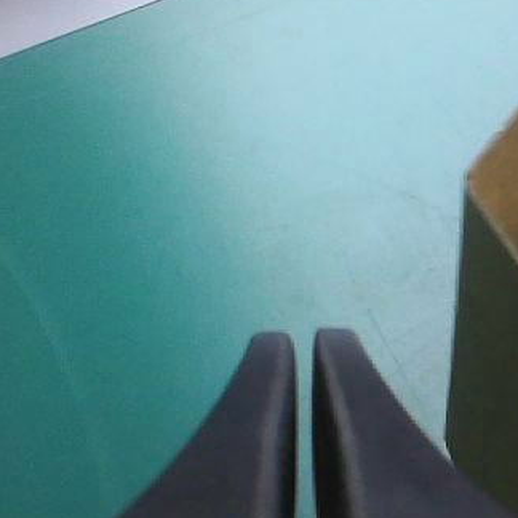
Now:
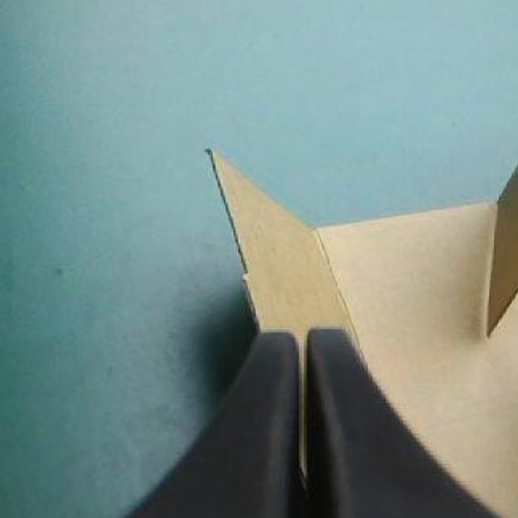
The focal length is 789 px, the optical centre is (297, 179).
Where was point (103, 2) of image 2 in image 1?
[175, 54]
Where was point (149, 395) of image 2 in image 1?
hidden
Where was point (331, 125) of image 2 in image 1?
[377, 101]
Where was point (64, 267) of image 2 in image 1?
[185, 270]
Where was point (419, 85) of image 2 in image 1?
[451, 44]
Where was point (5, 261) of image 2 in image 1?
[142, 275]
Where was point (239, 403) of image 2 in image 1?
on the gripper
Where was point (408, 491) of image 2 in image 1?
on the gripper
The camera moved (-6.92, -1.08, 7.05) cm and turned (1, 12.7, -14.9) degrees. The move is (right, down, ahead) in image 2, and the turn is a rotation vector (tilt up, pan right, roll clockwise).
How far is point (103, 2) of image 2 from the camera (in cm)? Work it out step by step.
Match in image 1: (175, 54)
Lens distortion: small
Corrected for the turn = (175, 54) rotated by (-1, -12.7, 14.9) degrees = (27, 9)
Shift in x = 27 − 103 = -76 px
Pixels from centre = 27 − 297 = -270 px
Depth = (focal length × move right − pixels from centre × move ahead) / shift = (789 × (-6.92) − (-270) × 7.05) / (-76) = (-5459.88 − (-1903.5)) / (-76) = -3556.38 / (-76) = 46.8 cm
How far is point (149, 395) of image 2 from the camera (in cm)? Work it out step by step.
Match in image 1: hidden, so can't triangulate
Estimated depth ≈ 33.1 cm
